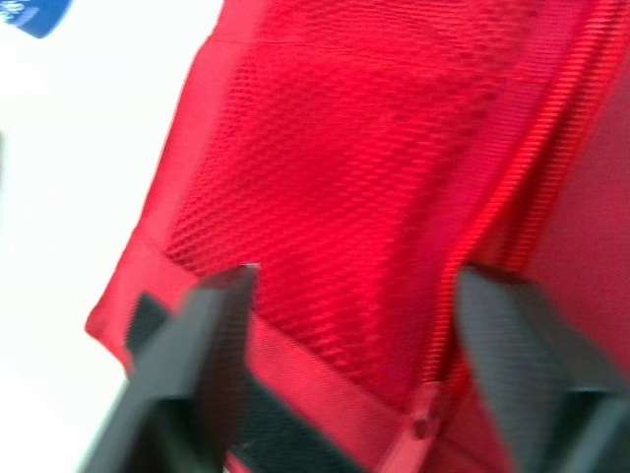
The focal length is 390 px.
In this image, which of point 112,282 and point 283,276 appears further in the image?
point 112,282

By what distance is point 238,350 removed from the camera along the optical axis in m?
0.08

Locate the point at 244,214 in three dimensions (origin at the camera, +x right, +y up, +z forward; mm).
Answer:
(-26, 8, 143)

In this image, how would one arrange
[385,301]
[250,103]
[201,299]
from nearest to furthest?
[201,299], [385,301], [250,103]

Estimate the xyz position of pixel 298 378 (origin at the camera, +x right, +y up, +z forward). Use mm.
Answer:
(-5, -43, 116)

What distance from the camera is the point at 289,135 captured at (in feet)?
0.46

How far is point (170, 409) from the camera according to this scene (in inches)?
2.42

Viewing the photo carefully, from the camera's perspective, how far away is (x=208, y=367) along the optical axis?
0.07 meters

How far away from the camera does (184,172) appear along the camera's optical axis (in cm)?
17.0

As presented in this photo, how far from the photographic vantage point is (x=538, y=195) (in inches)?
3.76

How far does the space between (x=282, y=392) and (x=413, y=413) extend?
0.04 metres

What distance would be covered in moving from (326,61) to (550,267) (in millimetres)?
98

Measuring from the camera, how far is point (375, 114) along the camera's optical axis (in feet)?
0.41

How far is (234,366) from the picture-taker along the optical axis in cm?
7.9

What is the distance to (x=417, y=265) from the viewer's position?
10.5 cm

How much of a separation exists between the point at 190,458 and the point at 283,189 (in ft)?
0.29

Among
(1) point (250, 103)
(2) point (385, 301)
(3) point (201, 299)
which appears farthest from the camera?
(1) point (250, 103)

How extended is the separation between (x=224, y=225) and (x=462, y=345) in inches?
3.65

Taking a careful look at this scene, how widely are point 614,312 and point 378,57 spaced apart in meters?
0.10

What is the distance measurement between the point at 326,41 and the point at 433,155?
6.5 cm

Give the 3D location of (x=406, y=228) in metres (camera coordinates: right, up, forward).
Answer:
(0.025, 0.002, 0.108)

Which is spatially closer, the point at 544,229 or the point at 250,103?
the point at 544,229

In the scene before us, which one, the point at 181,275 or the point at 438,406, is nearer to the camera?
the point at 438,406
